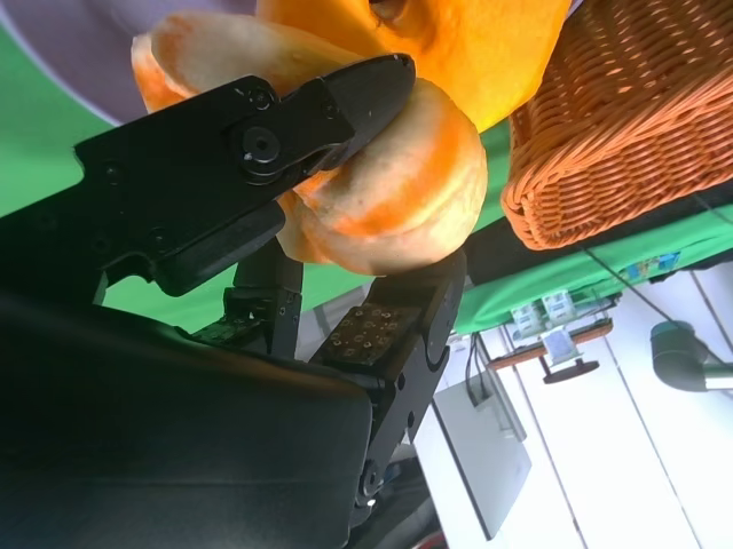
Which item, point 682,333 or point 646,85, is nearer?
point 646,85

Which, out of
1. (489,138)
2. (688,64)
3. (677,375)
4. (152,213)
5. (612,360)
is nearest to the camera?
(152,213)

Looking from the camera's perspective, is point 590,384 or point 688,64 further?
point 590,384

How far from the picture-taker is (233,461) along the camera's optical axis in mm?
60

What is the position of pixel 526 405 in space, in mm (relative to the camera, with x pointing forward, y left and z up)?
(1811, -636, -540)

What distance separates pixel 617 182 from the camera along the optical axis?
313 mm

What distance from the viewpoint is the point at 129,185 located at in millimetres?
68

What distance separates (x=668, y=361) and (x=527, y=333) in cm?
67.7

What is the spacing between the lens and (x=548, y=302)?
80.1cm

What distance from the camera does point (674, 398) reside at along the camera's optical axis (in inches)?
64.24

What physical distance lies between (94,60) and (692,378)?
1.430m

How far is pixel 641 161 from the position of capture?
1.005ft

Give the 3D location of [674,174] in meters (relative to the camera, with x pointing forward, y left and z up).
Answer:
(0.305, -0.210, 0.068)

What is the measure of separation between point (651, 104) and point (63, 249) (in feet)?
0.596

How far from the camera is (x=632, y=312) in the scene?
1.717 metres

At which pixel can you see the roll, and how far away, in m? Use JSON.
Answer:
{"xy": [378, 183], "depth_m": 0.101}

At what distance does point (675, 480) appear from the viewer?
1.615 meters
